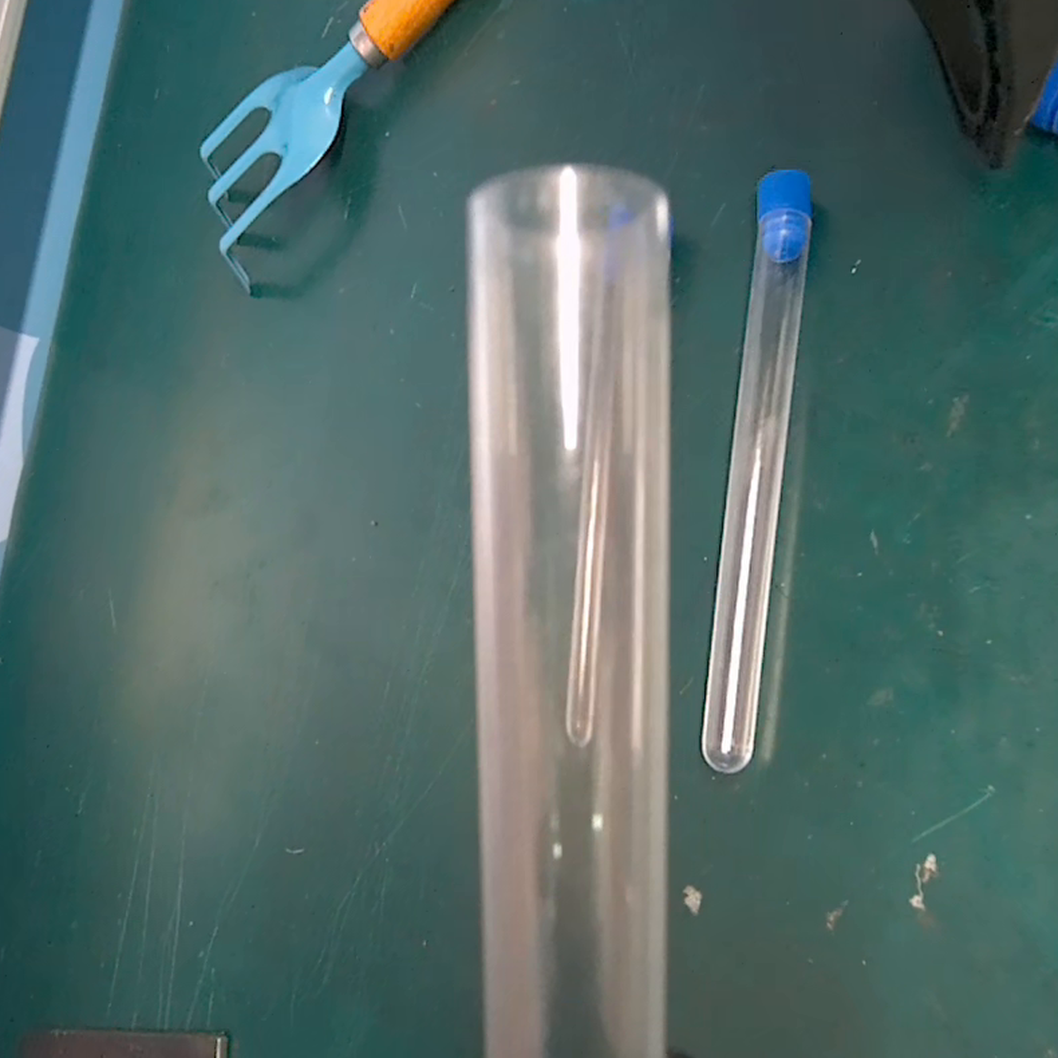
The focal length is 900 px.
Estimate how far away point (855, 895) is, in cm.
21.8
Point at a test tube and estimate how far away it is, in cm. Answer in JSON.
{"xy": [774, 310], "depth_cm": 25.9}
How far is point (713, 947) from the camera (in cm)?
23.4
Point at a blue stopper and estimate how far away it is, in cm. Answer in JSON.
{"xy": [784, 197], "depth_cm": 25.4}
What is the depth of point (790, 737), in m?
0.23
